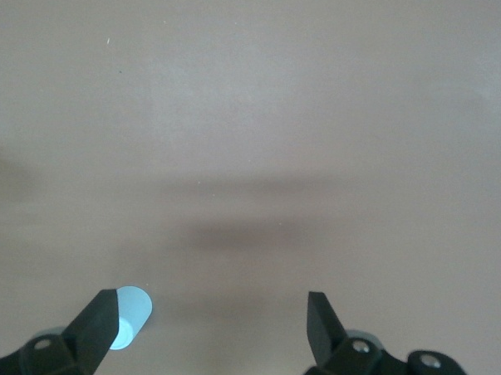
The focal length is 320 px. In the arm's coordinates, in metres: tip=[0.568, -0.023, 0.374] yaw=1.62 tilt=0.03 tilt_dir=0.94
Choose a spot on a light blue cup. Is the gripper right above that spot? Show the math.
Light blue cup: pixel (133, 311)
Going straight down, the gripper lands at: (223, 187)
Error right in the picture ≈ -0.149 m
Error up in the picture ≈ -0.194 m
Picture right, in the arm's axes = (cos(yaw), sin(yaw)) = (cos(1.62), sin(1.62)) = (-0.049, 0.999)
Picture up, in the arm's axes = (-sin(yaw), cos(yaw)) = (-0.999, -0.049)
Move = error right × picture right + error up × picture up = -0.149 × (-0.049, 0.999) + (-0.194) × (-0.999, -0.049) = (0.201, -0.139) m
Goal = tip + move = (0.568, -0.023) + (0.201, -0.139) = (0.769, -0.162) m
Distance to move = √(0.201² + (-0.139)²) = 0.244 m
Lined up (within 0.02 m)? 0.244 ≥ 0.02, so no
